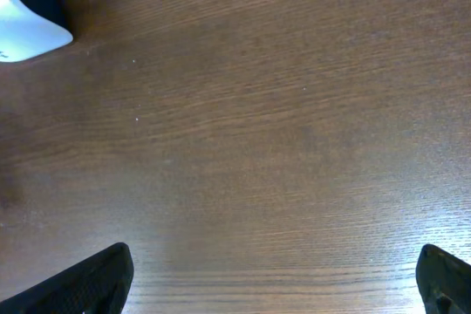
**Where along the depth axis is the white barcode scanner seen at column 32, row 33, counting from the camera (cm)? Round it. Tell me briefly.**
The camera is 24 cm from the white barcode scanner seen at column 32, row 33.

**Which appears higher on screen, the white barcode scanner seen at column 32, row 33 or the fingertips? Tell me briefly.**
The white barcode scanner seen at column 32, row 33 is higher in the shot.

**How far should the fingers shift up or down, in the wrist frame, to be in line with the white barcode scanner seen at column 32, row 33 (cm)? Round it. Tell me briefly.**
Just 7 cm up.

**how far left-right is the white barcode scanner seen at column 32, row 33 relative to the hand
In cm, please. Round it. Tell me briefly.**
21 cm left.

